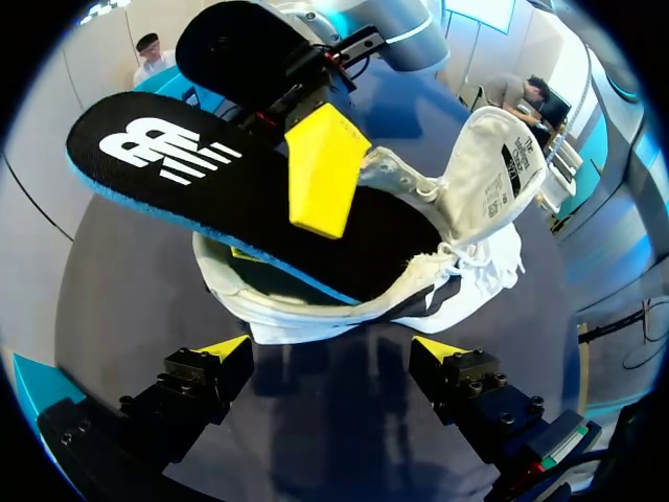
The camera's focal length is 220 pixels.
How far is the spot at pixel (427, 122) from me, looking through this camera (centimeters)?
35.3 cm or so.
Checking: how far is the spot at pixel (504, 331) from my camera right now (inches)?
7.2 in or so.
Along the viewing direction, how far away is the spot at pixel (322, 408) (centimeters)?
The camera is 15.6 cm from the spot at pixel (322, 408).
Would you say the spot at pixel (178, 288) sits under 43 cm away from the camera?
Yes.
